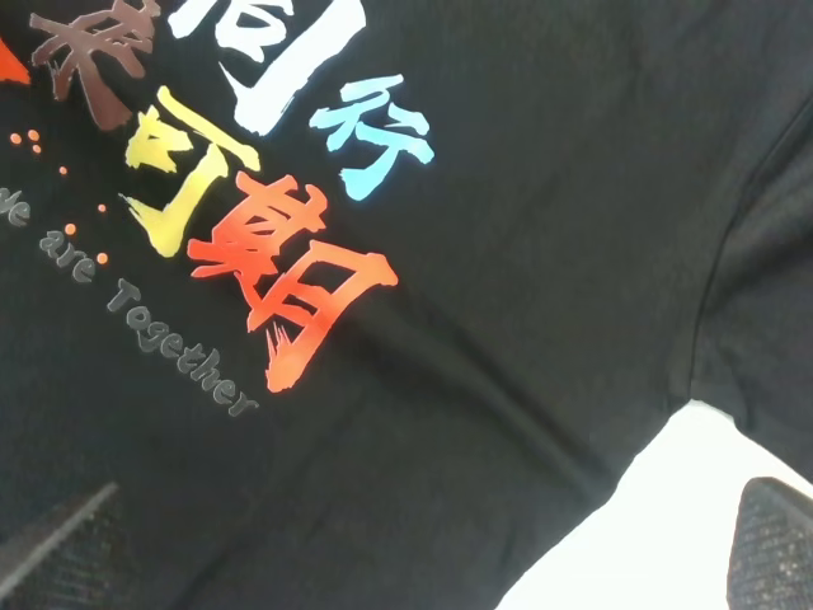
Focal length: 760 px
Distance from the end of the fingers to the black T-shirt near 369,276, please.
156 millimeters

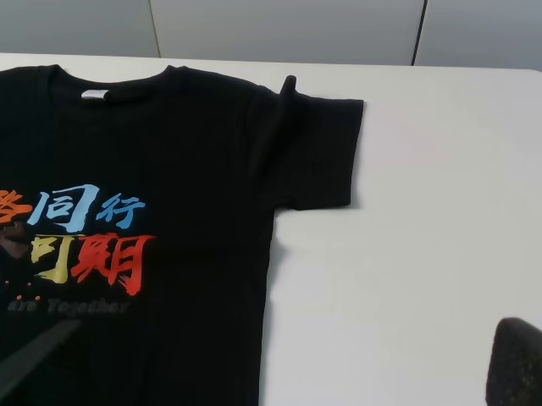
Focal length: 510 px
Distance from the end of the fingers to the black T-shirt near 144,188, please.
404 millimeters

